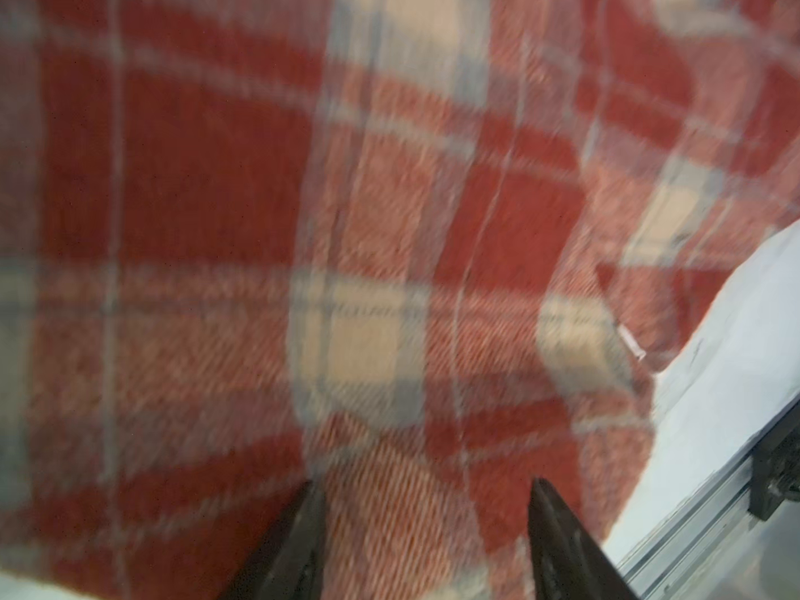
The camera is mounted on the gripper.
Operator: Hey, is the hand aimed at the plaid cloth at (279, 203) to within about 1 in?
Robot: No.
Operator: Going 2 in along the direction the fingers point: short of the plaid cloth at (279, 203) still?
Robot: No.
